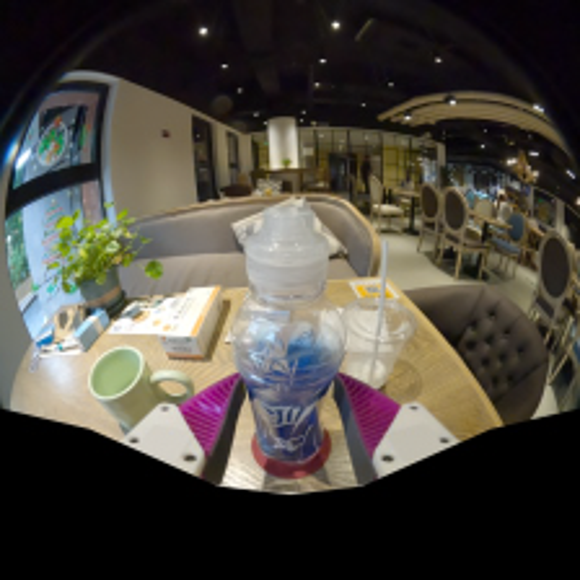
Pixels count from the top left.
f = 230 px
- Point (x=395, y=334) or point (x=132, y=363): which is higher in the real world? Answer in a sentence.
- The one that's higher is point (x=395, y=334).
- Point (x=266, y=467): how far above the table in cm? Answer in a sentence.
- Relative to the table, the height of point (x=266, y=467) is 0.0cm.
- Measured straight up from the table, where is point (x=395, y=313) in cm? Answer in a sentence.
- Point (x=395, y=313) is 10.7cm above the table.
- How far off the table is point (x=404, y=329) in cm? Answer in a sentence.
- Point (x=404, y=329) is 10.3cm above the table.
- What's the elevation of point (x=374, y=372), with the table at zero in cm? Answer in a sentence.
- Relative to the table, the height of point (x=374, y=372) is 4.3cm.
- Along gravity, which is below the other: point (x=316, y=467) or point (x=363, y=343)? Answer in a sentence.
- Of point (x=316, y=467) and point (x=363, y=343), point (x=316, y=467) is lower.
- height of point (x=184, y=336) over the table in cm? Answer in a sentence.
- Measured up from the table, point (x=184, y=336) is at 4.9cm.
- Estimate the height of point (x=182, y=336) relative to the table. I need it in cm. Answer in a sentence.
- Measured up from the table, point (x=182, y=336) is at 4.9cm.
